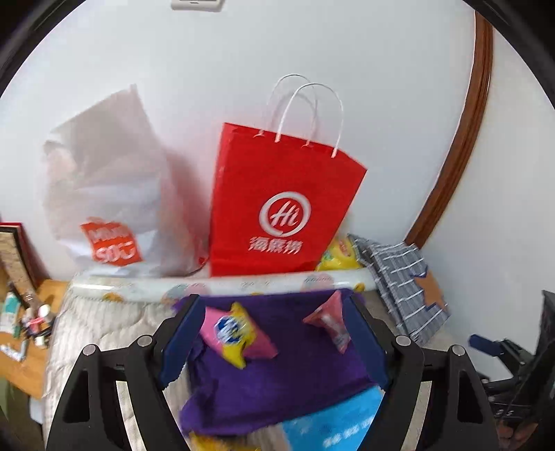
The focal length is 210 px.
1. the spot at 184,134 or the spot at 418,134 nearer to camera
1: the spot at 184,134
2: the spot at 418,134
1
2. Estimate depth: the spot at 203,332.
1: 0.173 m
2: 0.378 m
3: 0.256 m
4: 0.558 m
3
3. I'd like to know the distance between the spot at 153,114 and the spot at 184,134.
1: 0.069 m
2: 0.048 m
1
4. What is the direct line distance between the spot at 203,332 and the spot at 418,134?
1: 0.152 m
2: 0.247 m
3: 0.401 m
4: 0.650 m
4
